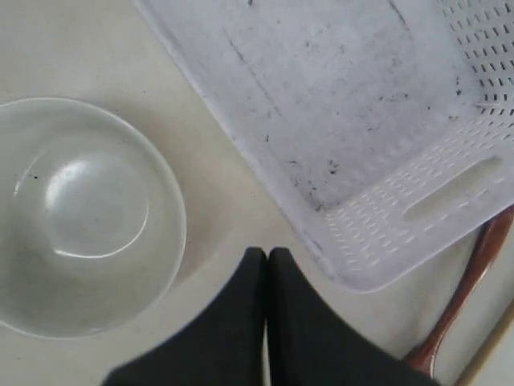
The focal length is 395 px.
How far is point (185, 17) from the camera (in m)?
0.24
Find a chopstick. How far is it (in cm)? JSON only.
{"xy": [485, 357], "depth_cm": 28.2}
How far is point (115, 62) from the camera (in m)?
0.24
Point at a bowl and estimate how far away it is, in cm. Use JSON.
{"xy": [81, 216], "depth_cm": 25.6}
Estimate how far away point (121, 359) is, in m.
0.27
